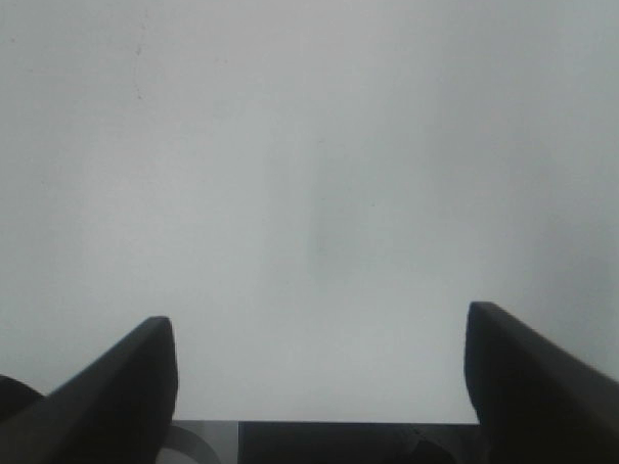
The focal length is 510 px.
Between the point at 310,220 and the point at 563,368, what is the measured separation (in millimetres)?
184

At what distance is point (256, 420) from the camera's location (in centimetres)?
28.0

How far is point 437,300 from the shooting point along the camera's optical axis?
0.275m

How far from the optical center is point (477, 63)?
261 millimetres

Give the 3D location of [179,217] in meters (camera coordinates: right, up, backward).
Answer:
(-0.067, 0.008, -0.263)

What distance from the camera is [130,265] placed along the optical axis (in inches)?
10.42

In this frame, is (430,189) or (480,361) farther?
(430,189)

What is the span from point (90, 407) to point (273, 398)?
0.673 feet

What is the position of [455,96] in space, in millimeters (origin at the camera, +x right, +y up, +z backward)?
(75, 70, -263)

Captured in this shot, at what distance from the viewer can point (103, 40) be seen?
0.824 feet

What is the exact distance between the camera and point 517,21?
25.9 centimetres

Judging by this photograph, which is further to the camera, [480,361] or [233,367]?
[233,367]

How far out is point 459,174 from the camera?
26.7 centimetres

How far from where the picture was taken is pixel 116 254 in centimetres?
26.4

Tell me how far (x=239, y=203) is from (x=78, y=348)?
111mm

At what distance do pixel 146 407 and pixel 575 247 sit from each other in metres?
0.246

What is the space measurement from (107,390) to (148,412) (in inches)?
0.79

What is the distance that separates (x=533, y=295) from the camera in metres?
0.277

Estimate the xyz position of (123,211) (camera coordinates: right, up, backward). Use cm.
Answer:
(-9.4, 1.1, -26.1)

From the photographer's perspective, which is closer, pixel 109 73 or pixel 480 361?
pixel 480 361

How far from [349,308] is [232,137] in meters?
0.108
